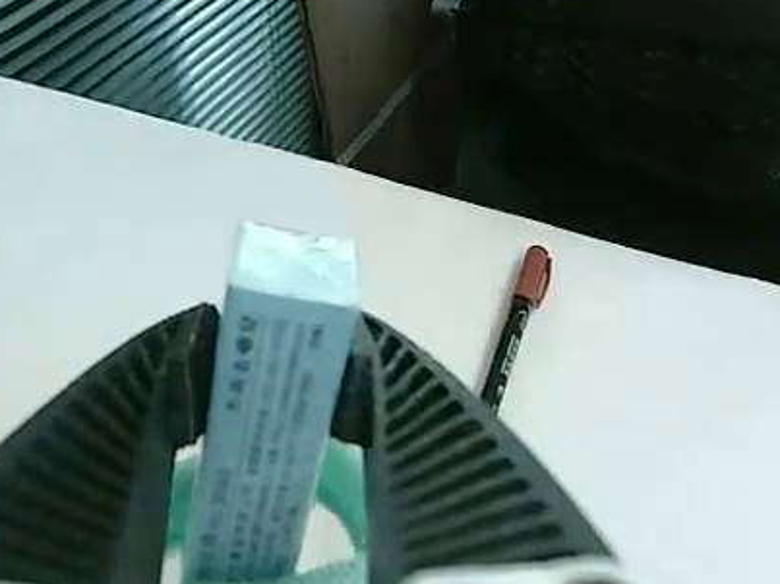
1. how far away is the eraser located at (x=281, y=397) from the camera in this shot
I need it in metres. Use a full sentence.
The eraser located at (x=281, y=397) lies at roughly 0.124 m from the camera.
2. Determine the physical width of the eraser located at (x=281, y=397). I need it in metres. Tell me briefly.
The eraser located at (x=281, y=397) measures 0.017 m across.
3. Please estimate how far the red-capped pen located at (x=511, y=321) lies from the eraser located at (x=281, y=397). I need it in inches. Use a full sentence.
The Euclidean distance from the red-capped pen located at (x=511, y=321) to the eraser located at (x=281, y=397) measures 12.4 in.
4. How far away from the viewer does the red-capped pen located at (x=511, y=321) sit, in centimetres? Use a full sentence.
From the viewpoint of this photo, the red-capped pen located at (x=511, y=321) is 42.1 cm away.
